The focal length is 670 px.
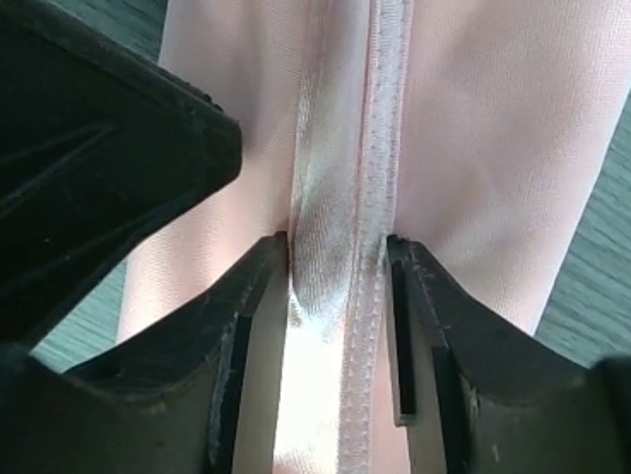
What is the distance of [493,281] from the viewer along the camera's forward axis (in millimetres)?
149

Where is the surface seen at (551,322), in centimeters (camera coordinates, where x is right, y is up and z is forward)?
(5.7, -2.1, 16.1)

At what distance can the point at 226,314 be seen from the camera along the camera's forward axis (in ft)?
0.331

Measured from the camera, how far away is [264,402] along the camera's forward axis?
111 mm

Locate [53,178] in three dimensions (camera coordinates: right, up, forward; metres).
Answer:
(-0.039, 0.009, 0.102)

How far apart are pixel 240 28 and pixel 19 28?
53mm

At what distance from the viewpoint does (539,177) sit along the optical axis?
0.446 ft

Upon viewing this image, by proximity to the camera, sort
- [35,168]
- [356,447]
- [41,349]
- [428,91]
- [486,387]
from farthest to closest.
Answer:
[41,349], [356,447], [428,91], [35,168], [486,387]

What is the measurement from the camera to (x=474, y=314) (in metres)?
0.100

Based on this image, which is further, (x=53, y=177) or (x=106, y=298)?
(x=106, y=298)

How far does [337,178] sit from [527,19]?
0.157ft

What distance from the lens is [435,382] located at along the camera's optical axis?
0.258 ft

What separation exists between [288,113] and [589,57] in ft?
0.197

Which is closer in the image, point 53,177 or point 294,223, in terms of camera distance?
point 53,177

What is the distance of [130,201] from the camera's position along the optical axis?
0.388ft

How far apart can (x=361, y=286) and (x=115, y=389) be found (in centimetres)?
8.1

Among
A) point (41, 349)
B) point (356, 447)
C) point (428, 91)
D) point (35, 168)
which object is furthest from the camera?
point (41, 349)

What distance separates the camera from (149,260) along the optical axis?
16.1cm

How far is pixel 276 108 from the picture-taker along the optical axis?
13.6 centimetres

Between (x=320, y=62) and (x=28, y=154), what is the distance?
56mm

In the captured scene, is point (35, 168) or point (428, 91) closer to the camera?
point (35, 168)

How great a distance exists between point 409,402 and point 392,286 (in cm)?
2.7

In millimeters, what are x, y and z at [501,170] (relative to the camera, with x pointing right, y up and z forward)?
(39, 14, 136)
